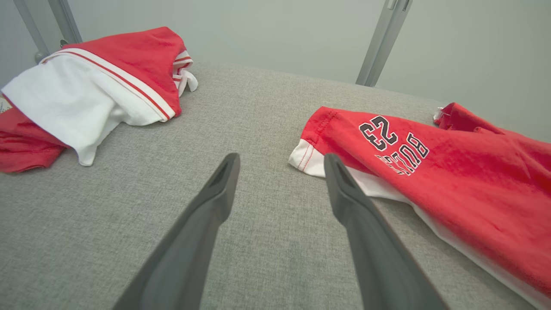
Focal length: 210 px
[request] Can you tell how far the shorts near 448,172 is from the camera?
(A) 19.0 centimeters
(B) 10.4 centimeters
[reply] (A) 19.0 centimeters
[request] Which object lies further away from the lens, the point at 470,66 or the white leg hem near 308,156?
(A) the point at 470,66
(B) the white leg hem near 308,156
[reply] (A) the point at 470,66
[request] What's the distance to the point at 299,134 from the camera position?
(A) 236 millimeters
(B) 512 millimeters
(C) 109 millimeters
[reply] (A) 236 millimeters
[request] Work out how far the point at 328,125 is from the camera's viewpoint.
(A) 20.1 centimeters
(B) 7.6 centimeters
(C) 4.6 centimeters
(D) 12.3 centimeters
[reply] (A) 20.1 centimeters
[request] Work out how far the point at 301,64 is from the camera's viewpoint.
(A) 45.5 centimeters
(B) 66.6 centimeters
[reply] (B) 66.6 centimeters
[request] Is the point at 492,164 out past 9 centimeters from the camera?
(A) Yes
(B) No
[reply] (A) Yes
